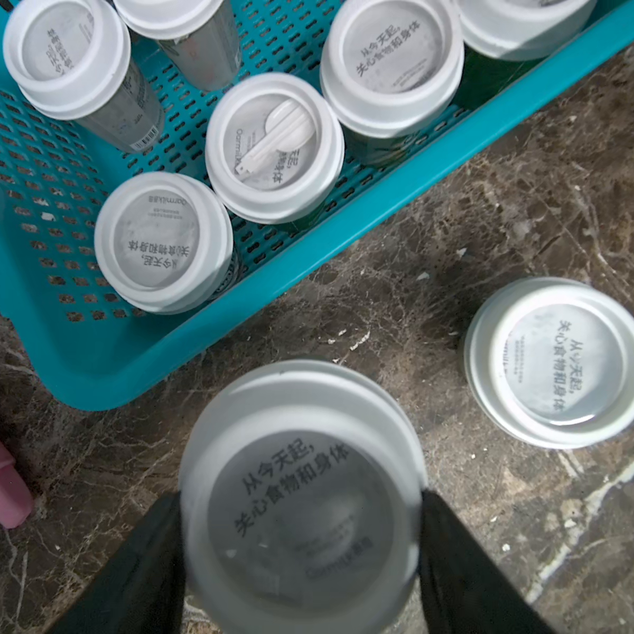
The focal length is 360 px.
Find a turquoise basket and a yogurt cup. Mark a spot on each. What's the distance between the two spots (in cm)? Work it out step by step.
Turquoise basket: pixel (29, 175), depth ≈ 20.4 cm
Yogurt cup: pixel (166, 254), depth ≈ 18.3 cm
Gap across the image ≈ 9.8 cm
Depth gap = 20.4 - 18.3 = 2.1 cm
Total distance = √(gap across the image² + depth gap²) = √(9.8² + 2.1²) = 10.0 cm
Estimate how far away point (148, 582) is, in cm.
7.0
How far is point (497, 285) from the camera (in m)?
0.231
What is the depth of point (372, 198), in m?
0.142
